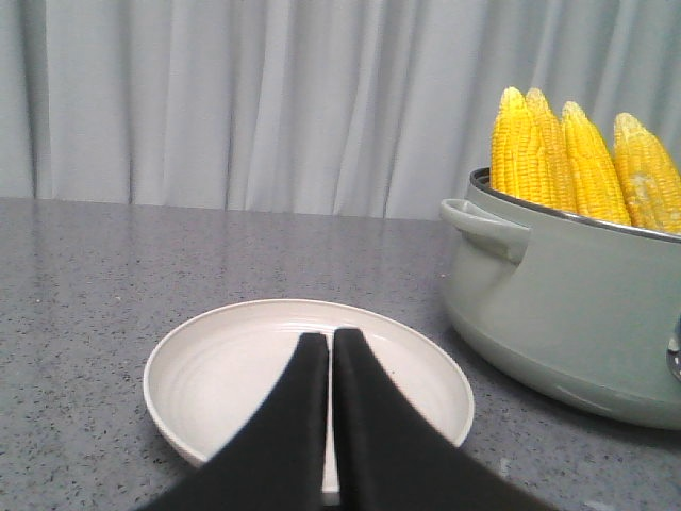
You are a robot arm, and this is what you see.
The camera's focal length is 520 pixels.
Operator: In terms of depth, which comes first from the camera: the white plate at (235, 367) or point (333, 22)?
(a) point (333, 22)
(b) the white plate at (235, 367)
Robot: b
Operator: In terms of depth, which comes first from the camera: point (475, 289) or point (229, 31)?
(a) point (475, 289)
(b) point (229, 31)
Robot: a
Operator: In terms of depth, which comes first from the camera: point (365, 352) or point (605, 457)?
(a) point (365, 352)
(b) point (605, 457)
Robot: a
